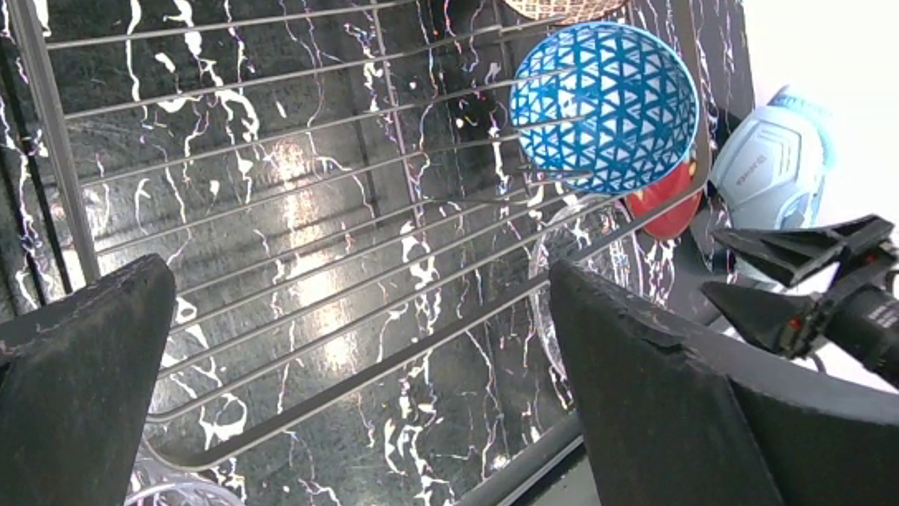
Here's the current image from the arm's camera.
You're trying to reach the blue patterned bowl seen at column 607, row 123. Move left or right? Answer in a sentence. From the hand's current position, the blue patterned bowl seen at column 607, row 123 is to the right.
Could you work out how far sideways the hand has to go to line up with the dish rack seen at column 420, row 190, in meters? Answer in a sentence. The lateral offset of the dish rack seen at column 420, row 190 from the gripper fingertips is 0.032 meters right.
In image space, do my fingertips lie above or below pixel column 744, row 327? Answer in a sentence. In the photo, the fingertips are above pixel column 744, row 327.
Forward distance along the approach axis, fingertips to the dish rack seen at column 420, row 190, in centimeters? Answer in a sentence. Along the gripper's pointing direction, the dish rack seen at column 420, row 190 lies ahead of the fingertips by 19.5 centimeters.
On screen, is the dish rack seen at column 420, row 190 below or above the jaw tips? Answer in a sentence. The dish rack seen at column 420, row 190 appears above the jaw tips in the 2D image.
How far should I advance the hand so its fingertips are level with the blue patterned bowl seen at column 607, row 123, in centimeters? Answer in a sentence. In the gripper's forward direction, the gap from the tips to the blue patterned bowl seen at column 607, row 123 measures 22.1 centimeters.
